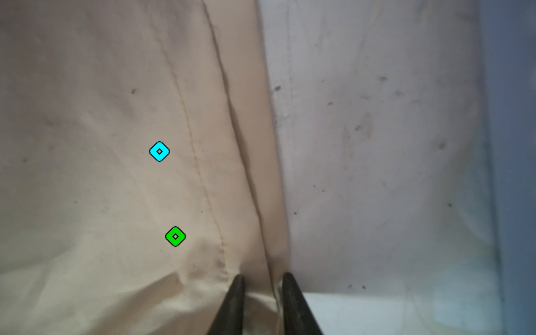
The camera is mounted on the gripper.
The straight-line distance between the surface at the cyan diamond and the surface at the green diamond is 1.6 inches.
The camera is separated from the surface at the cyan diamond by 3.3 inches.
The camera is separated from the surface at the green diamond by 3.7 inches.
